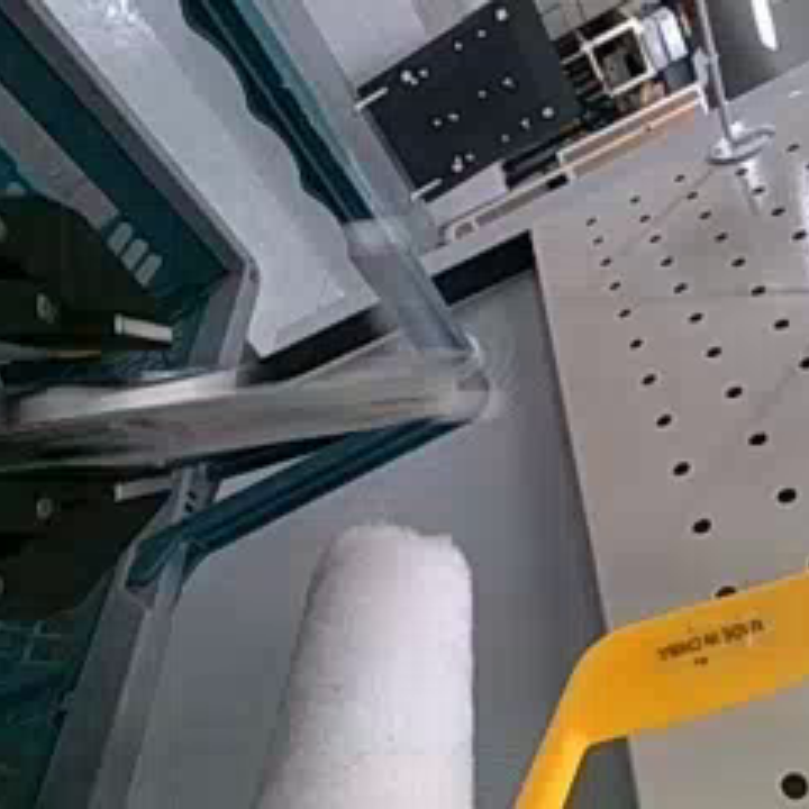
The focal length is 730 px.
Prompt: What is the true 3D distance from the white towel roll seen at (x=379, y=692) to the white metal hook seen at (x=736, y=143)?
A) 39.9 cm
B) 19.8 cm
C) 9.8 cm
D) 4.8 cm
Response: A

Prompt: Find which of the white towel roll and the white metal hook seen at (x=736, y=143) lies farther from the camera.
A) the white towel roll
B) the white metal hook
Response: B

